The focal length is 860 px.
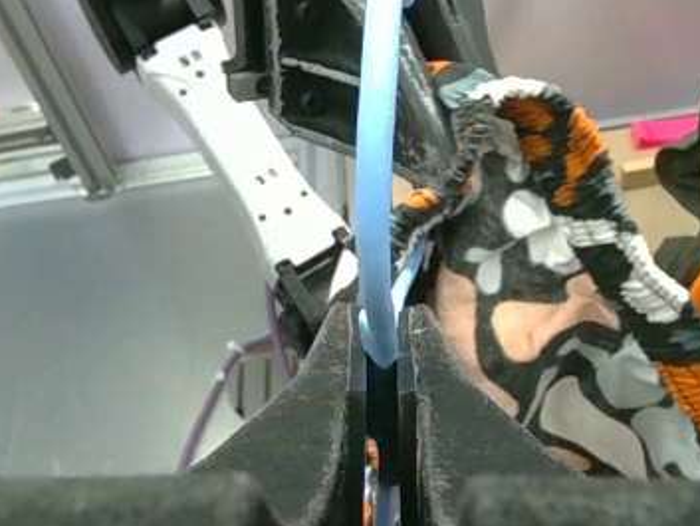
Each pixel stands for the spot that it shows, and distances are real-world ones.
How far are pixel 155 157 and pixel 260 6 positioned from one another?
0.678 m

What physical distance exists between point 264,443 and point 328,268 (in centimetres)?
50.9

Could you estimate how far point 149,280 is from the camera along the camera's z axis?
2.692 ft

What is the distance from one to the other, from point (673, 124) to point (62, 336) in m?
0.617

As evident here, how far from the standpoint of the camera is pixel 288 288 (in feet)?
1.926

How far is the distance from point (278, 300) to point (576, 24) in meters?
0.433

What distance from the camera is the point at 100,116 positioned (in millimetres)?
876

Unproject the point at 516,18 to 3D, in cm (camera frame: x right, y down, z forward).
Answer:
(16.2, -23.7, 82.2)

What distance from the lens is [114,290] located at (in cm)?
82.1

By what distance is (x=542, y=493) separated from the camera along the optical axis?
0.034m

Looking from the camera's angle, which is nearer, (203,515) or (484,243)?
(203,515)

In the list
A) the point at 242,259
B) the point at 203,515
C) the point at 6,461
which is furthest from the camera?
the point at 242,259

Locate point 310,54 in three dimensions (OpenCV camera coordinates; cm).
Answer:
(-1.2, -6.5, 26.7)

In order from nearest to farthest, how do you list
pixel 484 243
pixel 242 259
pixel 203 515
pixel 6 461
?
1. pixel 203 515
2. pixel 484 243
3. pixel 6 461
4. pixel 242 259

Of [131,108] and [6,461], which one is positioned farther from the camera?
[131,108]

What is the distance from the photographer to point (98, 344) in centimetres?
78.5

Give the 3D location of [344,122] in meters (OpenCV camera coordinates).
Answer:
(-0.002, -0.045, 0.274)

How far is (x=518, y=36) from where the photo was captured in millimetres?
838

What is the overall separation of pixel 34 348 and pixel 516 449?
77.2 cm

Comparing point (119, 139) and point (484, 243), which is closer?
point (484, 243)

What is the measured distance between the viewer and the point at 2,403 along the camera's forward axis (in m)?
0.761

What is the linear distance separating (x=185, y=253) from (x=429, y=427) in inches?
30.02

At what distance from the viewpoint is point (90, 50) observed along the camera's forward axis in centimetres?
81.4
